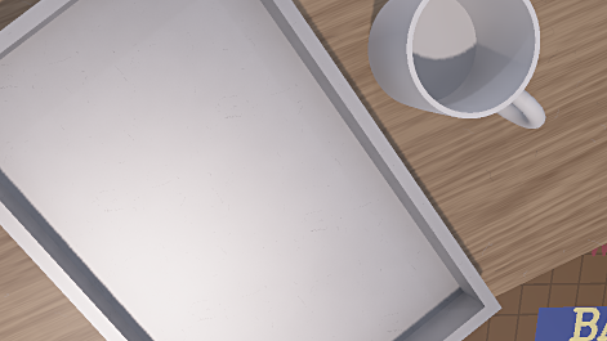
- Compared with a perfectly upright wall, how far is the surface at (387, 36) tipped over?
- Roughly 1 degree.
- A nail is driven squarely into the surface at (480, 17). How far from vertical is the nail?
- Roughly 87 degrees.
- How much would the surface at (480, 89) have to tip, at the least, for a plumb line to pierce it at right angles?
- Roughly 88 degrees.
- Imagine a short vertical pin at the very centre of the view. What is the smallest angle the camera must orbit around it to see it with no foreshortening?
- Roughly 73 degrees.
